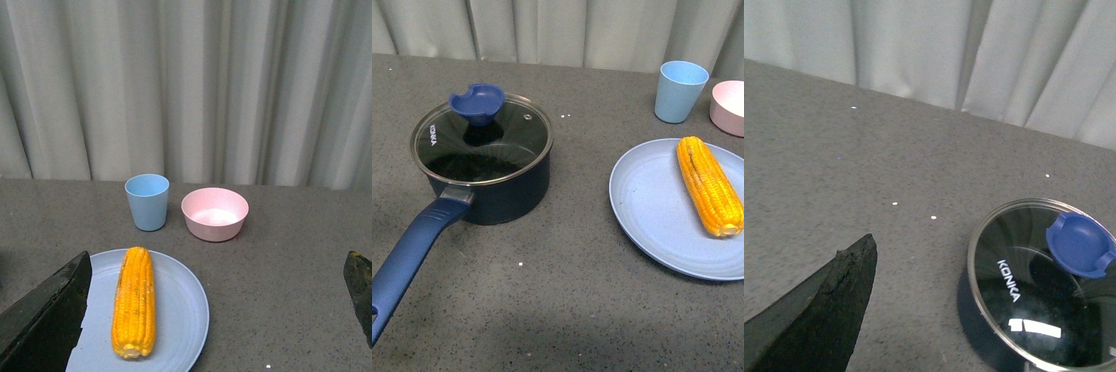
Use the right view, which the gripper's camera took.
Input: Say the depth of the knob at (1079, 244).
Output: 10.2 in
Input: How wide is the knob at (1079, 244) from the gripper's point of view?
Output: 2.2 in
